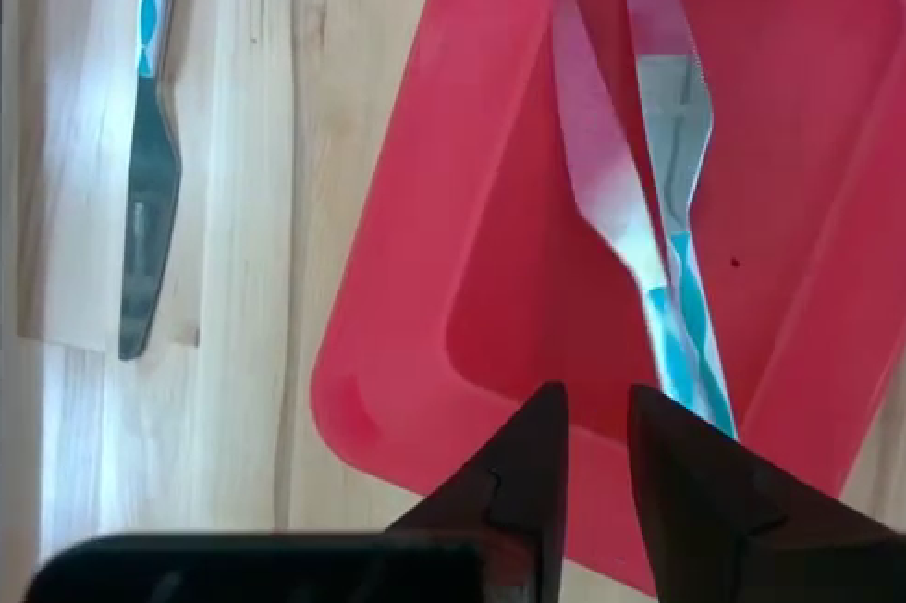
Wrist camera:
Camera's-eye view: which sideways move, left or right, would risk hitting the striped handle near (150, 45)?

left

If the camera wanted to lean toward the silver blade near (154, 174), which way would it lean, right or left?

left

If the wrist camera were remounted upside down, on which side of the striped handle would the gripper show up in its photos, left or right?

left

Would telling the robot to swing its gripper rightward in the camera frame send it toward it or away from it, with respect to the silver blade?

away from it

